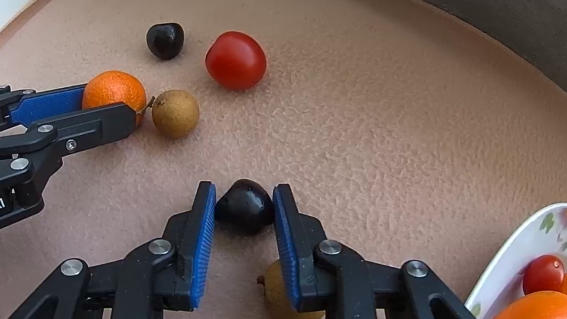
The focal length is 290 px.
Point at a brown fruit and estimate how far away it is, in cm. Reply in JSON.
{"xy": [176, 112], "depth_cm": 14.0}
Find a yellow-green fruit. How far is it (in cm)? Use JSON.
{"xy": [276, 296], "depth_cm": 9.4}
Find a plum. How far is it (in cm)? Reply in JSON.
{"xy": [166, 40], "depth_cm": 17.7}
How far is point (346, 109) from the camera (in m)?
0.153
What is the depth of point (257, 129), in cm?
15.2
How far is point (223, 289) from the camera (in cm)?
11.1
